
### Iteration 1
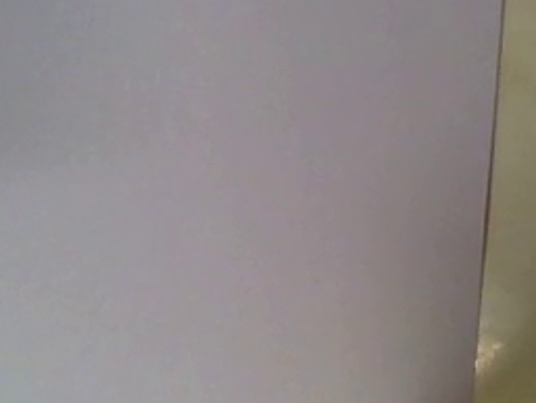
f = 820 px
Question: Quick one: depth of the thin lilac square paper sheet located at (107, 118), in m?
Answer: 0.116 metres

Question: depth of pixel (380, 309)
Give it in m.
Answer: 0.089 metres

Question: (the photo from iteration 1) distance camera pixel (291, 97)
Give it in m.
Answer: 0.092 metres

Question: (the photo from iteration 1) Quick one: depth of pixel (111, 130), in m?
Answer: 0.116 metres


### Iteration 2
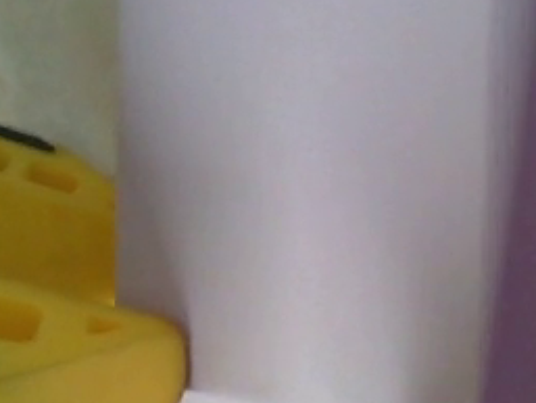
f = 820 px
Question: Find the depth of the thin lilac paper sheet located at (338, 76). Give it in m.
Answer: 0.103 metres


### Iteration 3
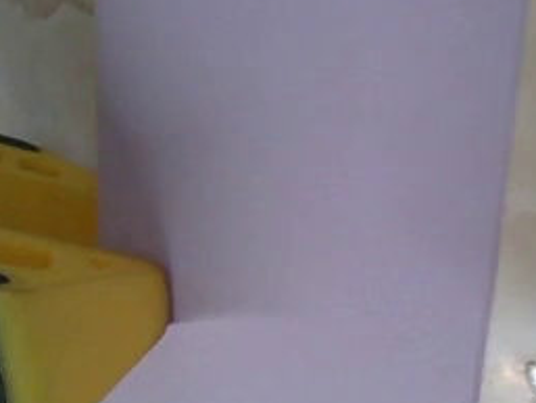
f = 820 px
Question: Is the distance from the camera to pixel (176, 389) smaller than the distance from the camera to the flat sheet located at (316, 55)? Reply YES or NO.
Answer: NO

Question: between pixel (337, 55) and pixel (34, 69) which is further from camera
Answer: Pixel (34, 69)

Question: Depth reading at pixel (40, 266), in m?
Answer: 0.158 metres

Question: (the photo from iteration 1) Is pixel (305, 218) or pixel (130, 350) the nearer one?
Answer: Pixel (305, 218)

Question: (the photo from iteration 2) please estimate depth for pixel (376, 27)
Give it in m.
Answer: 0.098 metres

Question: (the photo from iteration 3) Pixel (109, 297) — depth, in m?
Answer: 0.156 metres

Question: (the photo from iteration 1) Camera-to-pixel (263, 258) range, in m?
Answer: 0.101 metres

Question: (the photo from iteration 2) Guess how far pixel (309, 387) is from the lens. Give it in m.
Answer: 0.115 metres

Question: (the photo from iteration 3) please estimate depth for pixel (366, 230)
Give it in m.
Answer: 0.141 metres

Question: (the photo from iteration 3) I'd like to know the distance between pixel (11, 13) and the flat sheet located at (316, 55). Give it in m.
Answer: 0.121 metres

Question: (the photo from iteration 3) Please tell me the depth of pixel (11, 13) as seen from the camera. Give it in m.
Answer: 0.234 metres

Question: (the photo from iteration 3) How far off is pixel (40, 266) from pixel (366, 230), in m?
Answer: 0.061 metres

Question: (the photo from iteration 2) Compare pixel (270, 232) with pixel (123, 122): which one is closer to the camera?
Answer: Pixel (270, 232)

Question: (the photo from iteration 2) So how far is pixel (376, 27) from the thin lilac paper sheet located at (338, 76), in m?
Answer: 0.008 metres

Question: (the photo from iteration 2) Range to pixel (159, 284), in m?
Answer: 0.142 metres

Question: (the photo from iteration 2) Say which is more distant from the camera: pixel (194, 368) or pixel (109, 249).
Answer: Pixel (109, 249)

